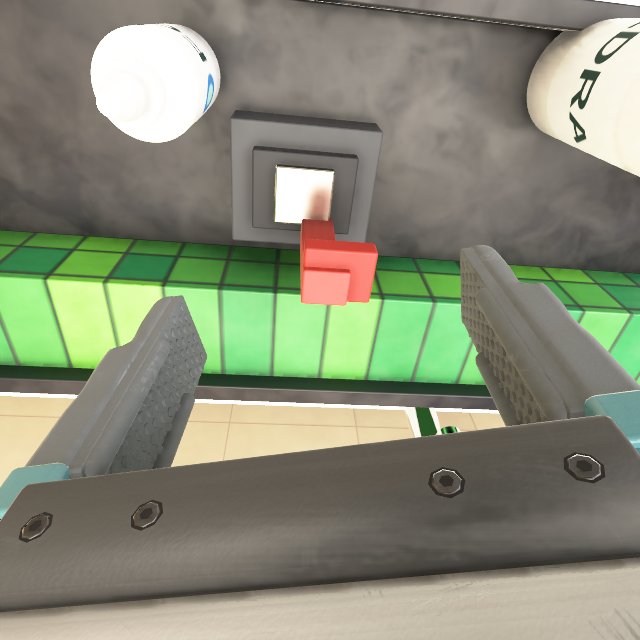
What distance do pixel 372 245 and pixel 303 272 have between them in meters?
0.054

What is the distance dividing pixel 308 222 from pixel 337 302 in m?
0.099

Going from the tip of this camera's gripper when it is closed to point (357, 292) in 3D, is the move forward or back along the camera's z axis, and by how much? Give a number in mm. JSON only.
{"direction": "forward", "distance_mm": 166}

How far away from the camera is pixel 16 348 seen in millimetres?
416

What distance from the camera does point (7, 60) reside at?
35.8 cm

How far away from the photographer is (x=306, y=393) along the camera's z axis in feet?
1.441

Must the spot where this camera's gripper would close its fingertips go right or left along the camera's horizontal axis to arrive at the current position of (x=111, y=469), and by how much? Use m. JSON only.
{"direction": "left", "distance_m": 0.048}

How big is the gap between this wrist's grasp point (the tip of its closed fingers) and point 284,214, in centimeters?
24.7

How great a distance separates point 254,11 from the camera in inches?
13.64

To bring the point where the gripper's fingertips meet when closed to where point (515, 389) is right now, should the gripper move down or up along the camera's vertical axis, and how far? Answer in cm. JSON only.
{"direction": "down", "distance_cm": 2.2}

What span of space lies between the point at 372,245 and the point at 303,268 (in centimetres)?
5.3

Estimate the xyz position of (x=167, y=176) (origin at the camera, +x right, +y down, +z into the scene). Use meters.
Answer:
(-0.148, -0.139, 0.417)

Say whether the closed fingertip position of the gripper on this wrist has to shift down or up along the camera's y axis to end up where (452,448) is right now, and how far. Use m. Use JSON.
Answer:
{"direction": "down", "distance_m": 0.023}

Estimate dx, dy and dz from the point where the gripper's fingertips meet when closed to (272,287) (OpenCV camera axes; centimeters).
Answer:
(-4.6, -2.5, 24.8)

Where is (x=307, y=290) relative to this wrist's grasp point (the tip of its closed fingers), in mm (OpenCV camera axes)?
(-10, -16, 156)

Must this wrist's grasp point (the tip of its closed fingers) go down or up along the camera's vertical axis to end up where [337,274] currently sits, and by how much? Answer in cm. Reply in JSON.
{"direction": "up", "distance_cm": 2.7}

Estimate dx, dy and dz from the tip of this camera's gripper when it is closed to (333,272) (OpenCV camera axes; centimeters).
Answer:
(0.8, -2.9, 14.9)

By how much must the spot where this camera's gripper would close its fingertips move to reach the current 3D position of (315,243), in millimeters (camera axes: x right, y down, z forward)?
(-5, -49, 152)

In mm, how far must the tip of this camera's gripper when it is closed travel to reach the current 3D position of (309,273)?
151

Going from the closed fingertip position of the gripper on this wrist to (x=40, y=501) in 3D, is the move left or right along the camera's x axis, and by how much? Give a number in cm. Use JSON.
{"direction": "left", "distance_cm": 4.6}
